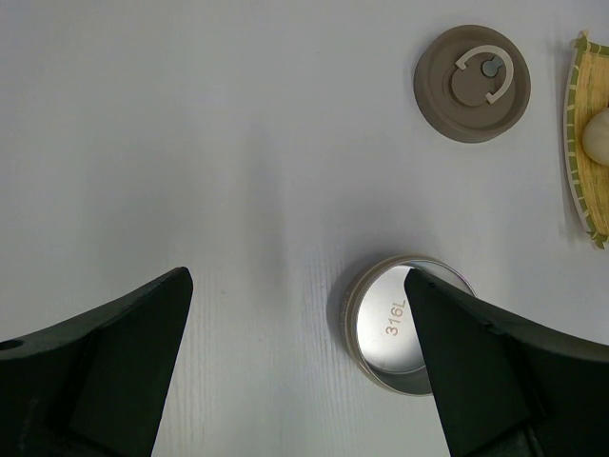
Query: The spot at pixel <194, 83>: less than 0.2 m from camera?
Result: No.
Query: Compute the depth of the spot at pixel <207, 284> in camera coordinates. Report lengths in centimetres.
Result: 32.6
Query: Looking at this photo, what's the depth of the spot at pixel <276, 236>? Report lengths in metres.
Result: 0.338
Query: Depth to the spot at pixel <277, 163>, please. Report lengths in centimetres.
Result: 34.4
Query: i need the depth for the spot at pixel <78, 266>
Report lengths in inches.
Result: 12.3
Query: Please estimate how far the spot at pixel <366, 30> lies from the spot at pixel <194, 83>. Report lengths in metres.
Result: 0.177
